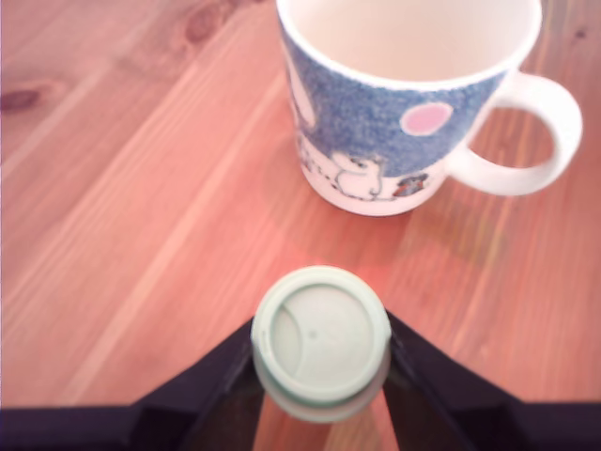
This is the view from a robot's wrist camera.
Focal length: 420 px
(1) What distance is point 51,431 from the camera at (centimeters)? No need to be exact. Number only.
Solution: 6
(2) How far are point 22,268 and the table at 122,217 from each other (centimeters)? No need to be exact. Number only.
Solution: 4
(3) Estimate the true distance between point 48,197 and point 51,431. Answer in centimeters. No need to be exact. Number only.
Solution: 16
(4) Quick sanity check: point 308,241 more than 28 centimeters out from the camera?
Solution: no
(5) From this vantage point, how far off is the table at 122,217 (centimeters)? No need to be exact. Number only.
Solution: 19
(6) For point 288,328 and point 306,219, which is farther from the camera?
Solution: point 306,219
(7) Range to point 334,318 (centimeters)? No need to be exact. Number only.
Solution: 11
